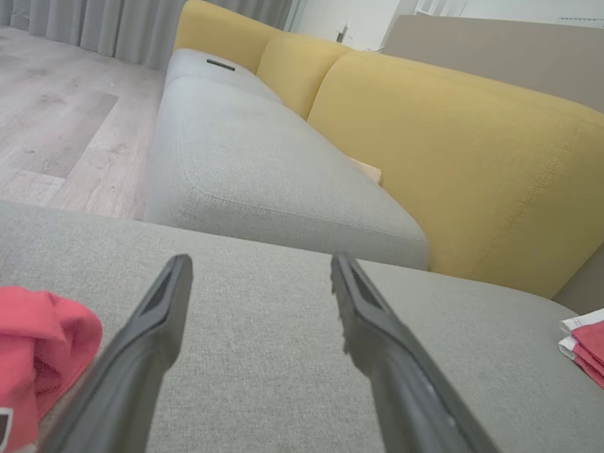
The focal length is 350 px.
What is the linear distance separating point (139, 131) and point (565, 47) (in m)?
1.61

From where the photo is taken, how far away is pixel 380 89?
1173 mm

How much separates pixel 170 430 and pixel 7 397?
8.2 centimetres

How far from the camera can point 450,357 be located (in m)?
0.33

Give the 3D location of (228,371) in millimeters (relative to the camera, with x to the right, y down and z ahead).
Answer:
(-47, 94, 221)

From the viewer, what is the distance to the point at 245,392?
21.3 centimetres

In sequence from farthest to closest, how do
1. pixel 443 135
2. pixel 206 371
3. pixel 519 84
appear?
pixel 519 84
pixel 443 135
pixel 206 371

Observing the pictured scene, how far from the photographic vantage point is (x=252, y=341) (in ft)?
0.83

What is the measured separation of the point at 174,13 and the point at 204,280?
3537 mm

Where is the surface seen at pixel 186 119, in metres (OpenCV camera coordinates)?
(-0.283, -0.264, 0.843)

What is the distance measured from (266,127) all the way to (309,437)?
0.85 meters

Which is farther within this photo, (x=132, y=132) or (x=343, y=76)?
(x=132, y=132)

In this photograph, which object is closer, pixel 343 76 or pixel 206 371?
pixel 206 371

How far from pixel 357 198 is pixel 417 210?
233mm

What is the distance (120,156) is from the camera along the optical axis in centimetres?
132.2

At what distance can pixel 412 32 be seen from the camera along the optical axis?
1.63 metres

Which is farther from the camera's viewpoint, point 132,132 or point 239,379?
point 132,132

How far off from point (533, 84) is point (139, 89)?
2.28 meters

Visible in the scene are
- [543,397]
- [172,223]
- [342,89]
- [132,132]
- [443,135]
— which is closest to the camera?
[543,397]

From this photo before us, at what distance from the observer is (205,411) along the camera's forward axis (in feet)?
0.63

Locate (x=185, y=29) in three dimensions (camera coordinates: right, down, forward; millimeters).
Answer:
(-831, -1421, 2453)

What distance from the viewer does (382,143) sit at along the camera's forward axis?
1.10 metres

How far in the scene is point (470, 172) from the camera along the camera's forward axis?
31.41 inches
